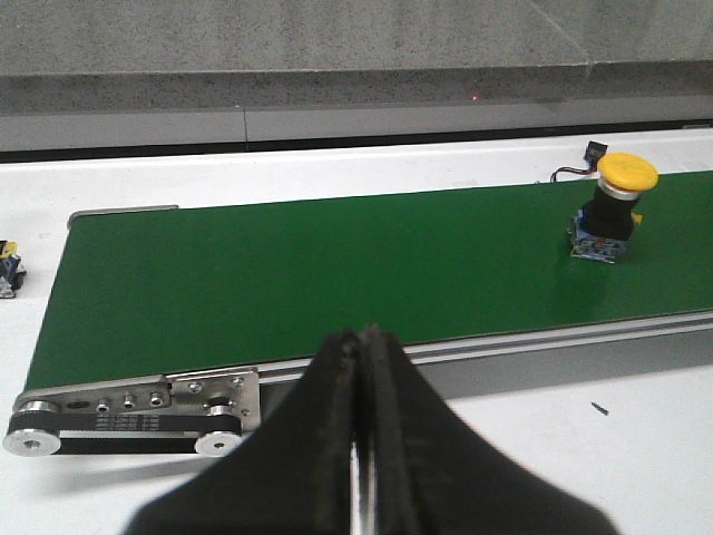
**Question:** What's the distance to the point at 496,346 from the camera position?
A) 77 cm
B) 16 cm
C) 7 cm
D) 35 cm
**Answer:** D) 35 cm

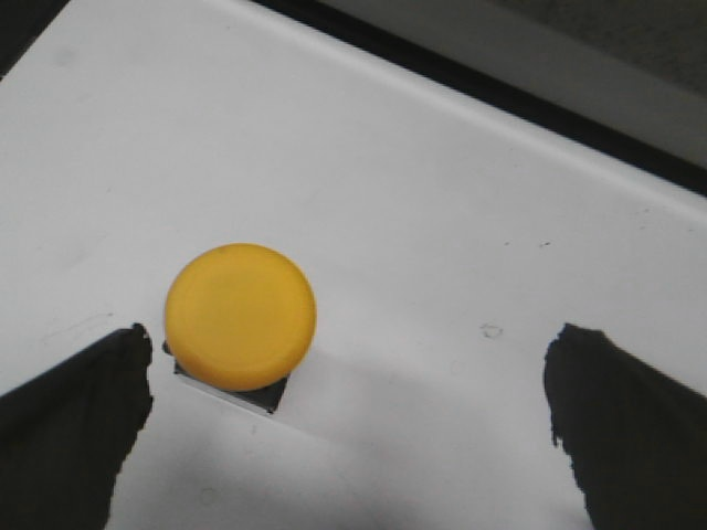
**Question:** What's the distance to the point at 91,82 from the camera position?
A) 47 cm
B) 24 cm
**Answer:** B) 24 cm

